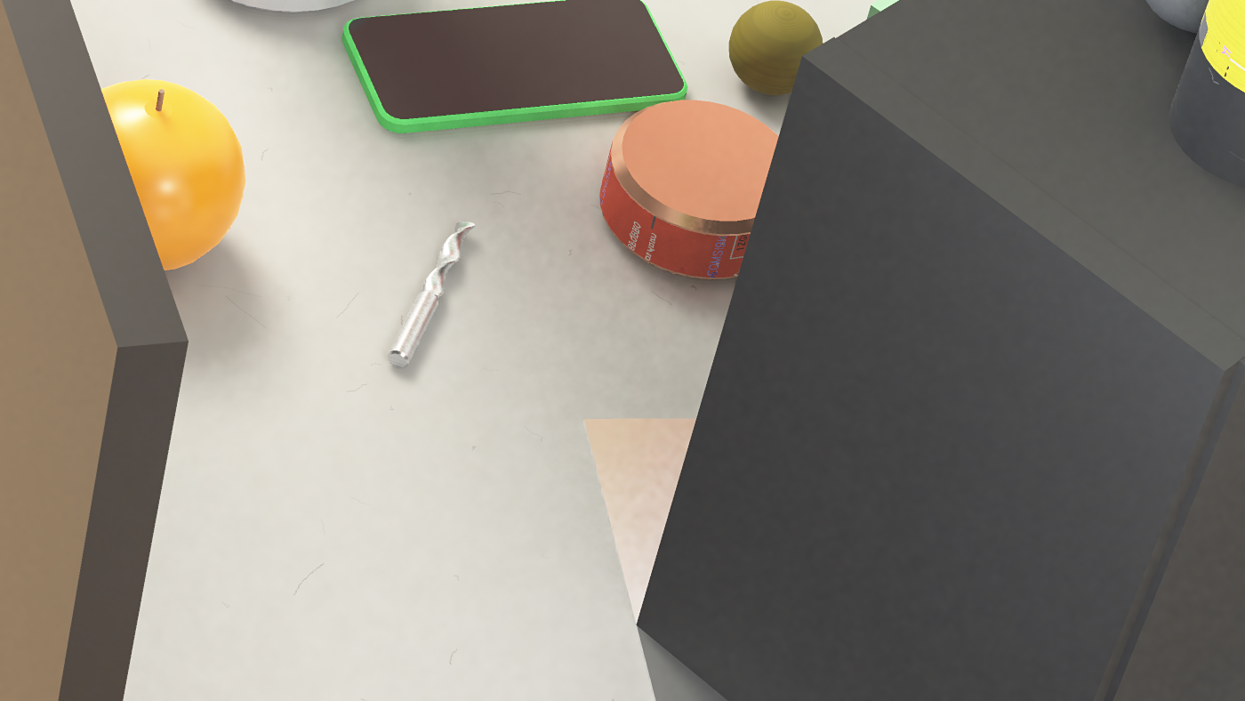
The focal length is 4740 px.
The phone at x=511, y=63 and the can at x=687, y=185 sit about 0.12 meters from each other.
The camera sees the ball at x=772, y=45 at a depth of 2.12 meters.
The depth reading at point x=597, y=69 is 2.13 meters.
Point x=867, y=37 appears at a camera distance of 1.71 meters.
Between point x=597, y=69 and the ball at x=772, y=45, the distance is 0.08 meters.
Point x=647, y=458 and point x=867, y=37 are 0.32 meters apart.
